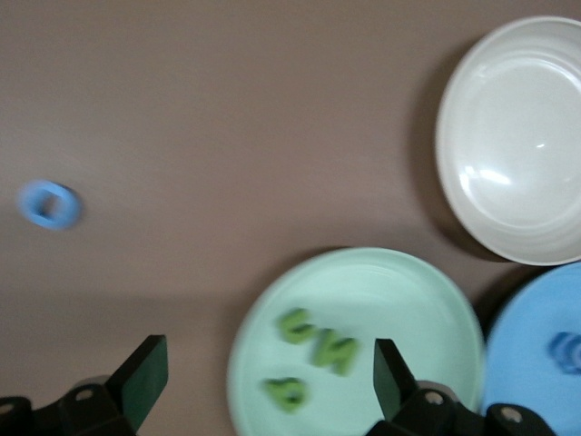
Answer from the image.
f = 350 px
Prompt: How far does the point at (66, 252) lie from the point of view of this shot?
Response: Approximately 0.248 m.

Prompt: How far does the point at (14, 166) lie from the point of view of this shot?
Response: Approximately 0.240 m.

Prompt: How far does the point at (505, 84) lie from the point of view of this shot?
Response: Approximately 0.291 m.

